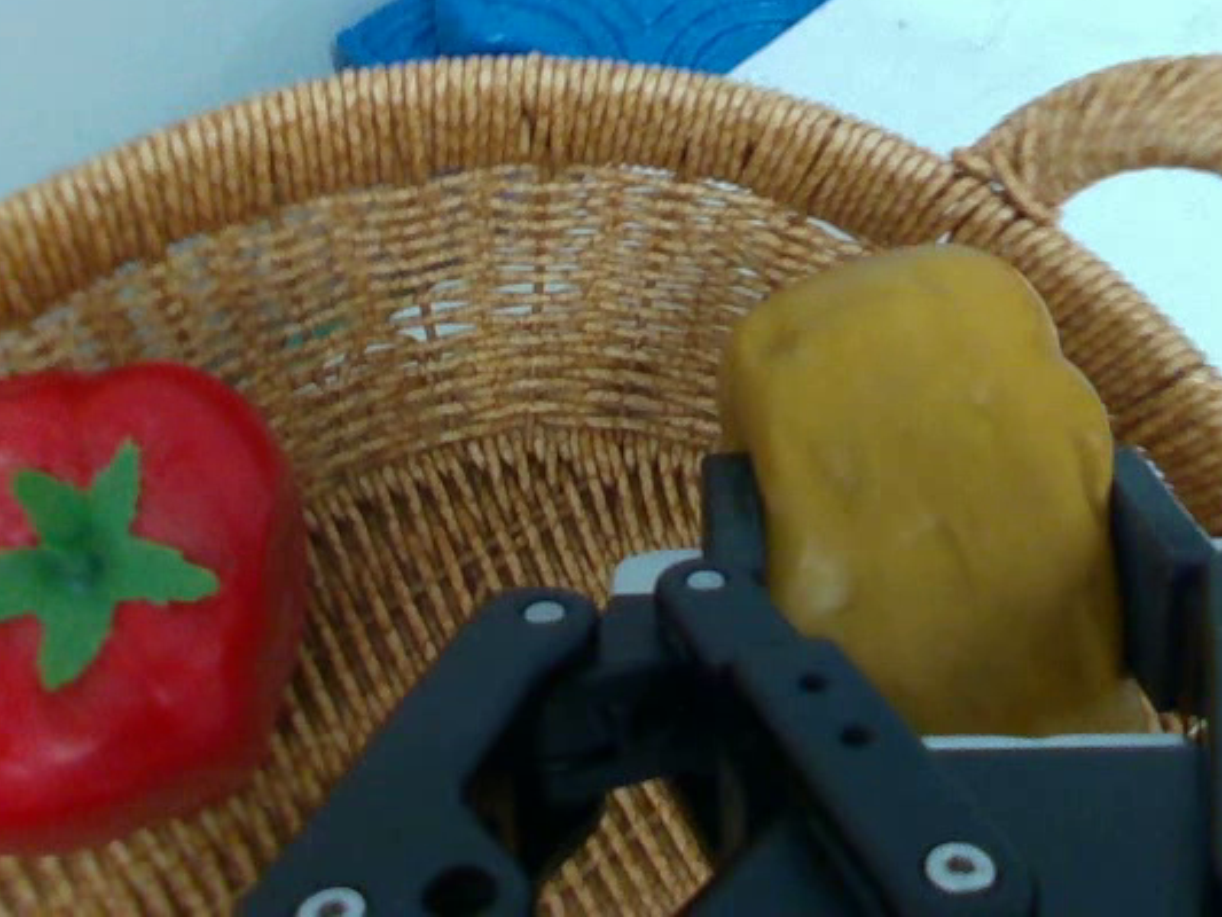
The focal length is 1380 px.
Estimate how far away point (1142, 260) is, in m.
0.359
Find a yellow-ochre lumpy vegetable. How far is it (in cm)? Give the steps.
Pixel: (922, 434)
Opposite edges: (767, 520), (1110, 478)
Size in the image = sqrt((1110 - 767)^2 + (520 - 478)^2) = 346 px
True size ≈ 4.3 cm
Distance = focal length * true size / size in the image = 1380 * 4.3 / 346 = 17.2 cm
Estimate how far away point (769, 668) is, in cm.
12.0
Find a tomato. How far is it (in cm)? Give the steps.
Pixel: (134, 521)
Opposite edges: (135, 365), (135, 828)
Size in the image = 828 - 365 = 463 px
True size ≈ 7.3 cm
Distance = focal length * true size / size in the image = 1380 * 7.3 / 463 = 21.8 cm
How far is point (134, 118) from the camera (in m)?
0.456
